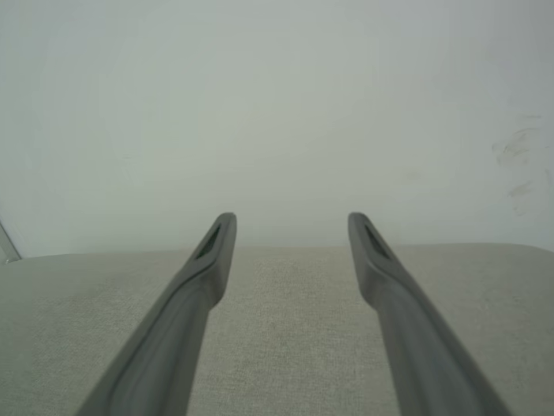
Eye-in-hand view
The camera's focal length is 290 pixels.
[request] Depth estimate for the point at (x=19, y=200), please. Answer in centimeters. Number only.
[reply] 83.7
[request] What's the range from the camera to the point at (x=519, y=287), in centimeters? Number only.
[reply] 32.6
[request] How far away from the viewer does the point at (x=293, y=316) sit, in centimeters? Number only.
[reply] 33.4
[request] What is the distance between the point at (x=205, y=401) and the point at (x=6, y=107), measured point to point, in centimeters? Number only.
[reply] 88.2
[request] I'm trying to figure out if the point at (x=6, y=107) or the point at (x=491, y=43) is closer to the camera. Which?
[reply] point at (x=491, y=43)
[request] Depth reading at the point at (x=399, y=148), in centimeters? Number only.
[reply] 55.0
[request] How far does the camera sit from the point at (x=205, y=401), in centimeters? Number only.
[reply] 25.5
